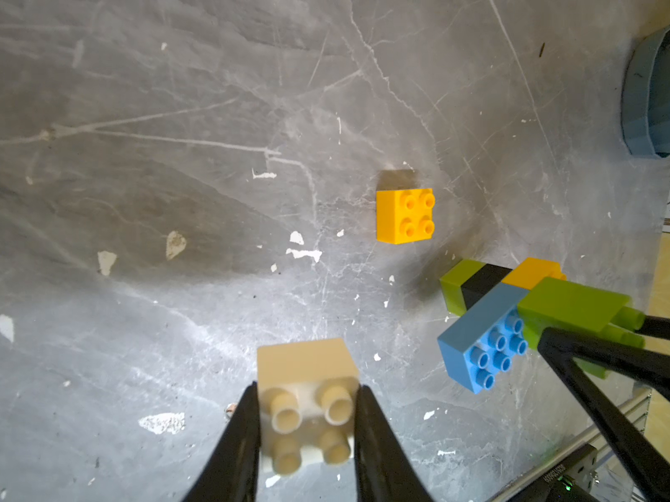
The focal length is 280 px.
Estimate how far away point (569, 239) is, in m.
0.302
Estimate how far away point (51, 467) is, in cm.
13.0
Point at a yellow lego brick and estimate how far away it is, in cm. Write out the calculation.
Position in the image: (404, 224)
Edges: (376, 216), (431, 216)
Apparent span = 431 - 376 = 55 px
Actual span ≈ 3.5 cm
Distance from the camera = focal length · actual span / apparent span = 280 · 3.5 / 55 = 17.8 cm
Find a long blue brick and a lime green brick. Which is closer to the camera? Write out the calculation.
Long blue brick: at (482, 340), depth ≈ 16.8 cm
Lime green brick: at (452, 281), depth ≈ 21.6 cm
Depths: 16.8 < 21.6
Closer to the camera: long blue brick
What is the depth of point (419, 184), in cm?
20.2
